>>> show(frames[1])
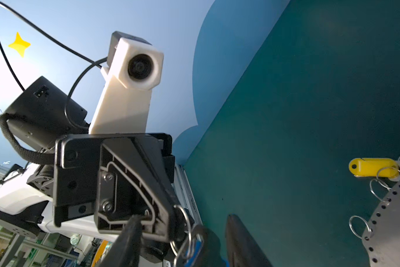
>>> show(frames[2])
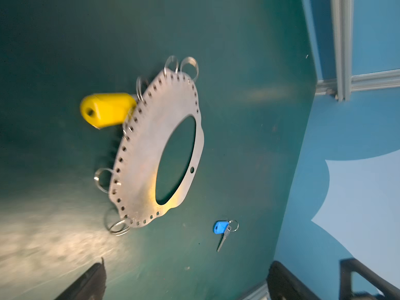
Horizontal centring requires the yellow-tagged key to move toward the right.
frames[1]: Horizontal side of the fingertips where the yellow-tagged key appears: right
